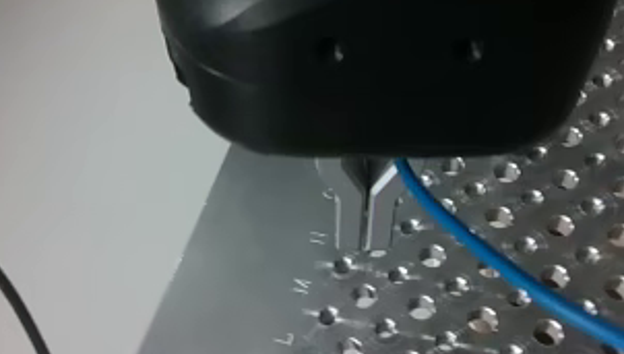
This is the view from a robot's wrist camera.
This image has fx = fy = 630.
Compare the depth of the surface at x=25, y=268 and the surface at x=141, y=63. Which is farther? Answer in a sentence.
The surface at x=141, y=63 sits farther back.
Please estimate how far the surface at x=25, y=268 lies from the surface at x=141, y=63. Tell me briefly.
roughly 0.112 meters
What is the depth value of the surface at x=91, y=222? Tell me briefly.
Around 0.257 meters.
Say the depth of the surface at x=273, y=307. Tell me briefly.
Somewhere near 0.221 meters.
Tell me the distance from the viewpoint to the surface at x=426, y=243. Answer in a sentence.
The camera is 0.225 meters from the surface at x=426, y=243.
